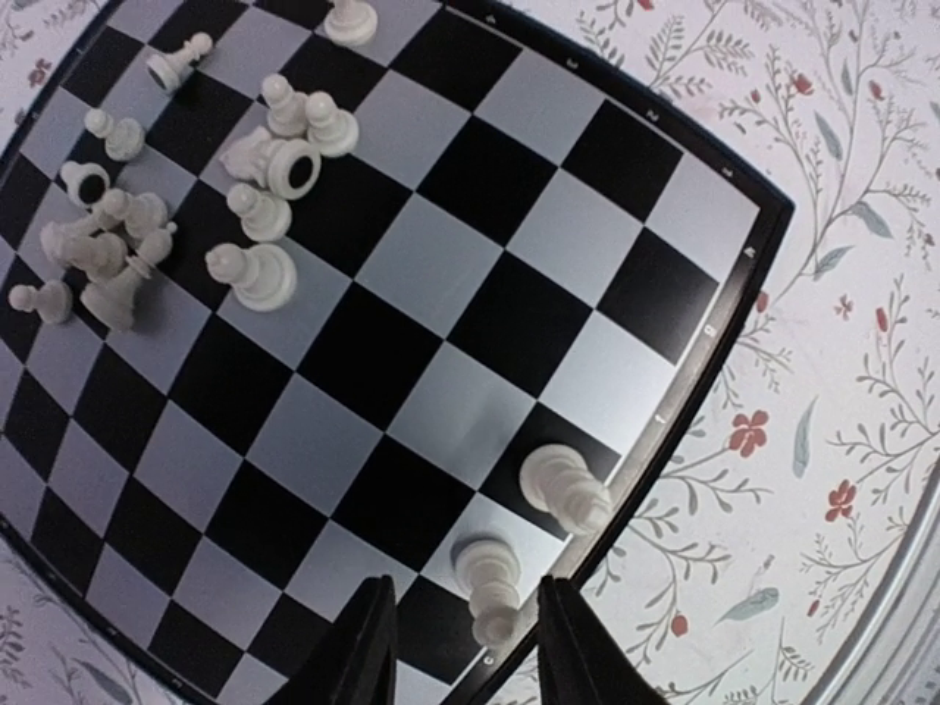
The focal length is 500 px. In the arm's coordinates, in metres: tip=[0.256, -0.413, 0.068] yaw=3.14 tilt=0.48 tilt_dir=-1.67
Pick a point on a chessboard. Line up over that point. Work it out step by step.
Chessboard: at (533, 256)
Spot straight below the gripper: (460, 528)
Offset right in the image ≈ 0.022 m
Offset up in the image ≈ 0.079 m
Image right, in the arm's axes = (cos(yaw), sin(yaw)) = (cos(3.14), sin(3.14)) = (-1.000, 0.002)
Image up, in the arm's axes = (-sin(yaw), cos(yaw)) = (-0.002, -1.000)
Move = offset right * image right + offset up * image up = 0.022 * (-1.000, 0.002) + 0.079 * (-0.002, -1.000) = (-0.022, -0.079) m
New position = tip + move = (0.256, -0.413) + (-0.022, -0.079) = (0.234, -0.492) m
Distance to move = sqrt((-0.022)^2 + (-0.079)^2) = 0.082 m
Lined up already (within 0.02 m)? 0.082 >= 0.02, so no
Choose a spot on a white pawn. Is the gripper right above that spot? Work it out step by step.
White pawn: at (269, 293)
Spot straight below the gripper: (460, 528)
Offset right in the image ≈ -0.054 m
Offset up in the image ≈ 0.069 m
Image right, in the arm's axes = (cos(yaw), sin(yaw)) = (cos(3.14), sin(3.14)) = (-1.000, 0.002)
Image up, in the arm's axes = (-sin(yaw), cos(yaw)) = (-0.002, -1.000)
Move = offset right * image right + offset up * image up = -0.054 * (-1.000, 0.002) + 0.069 * (-0.002, -1.000) = (0.054, -0.069) m
New position = tip + move = (0.256, -0.413) + (0.054, -0.069) = (0.310, -0.482) m
Distance to move = sqrt(0.054^2 + (-0.069)^2) = 0.088 m
Lined up (within 0.02 m)? 0.088 >= 0.02, so no
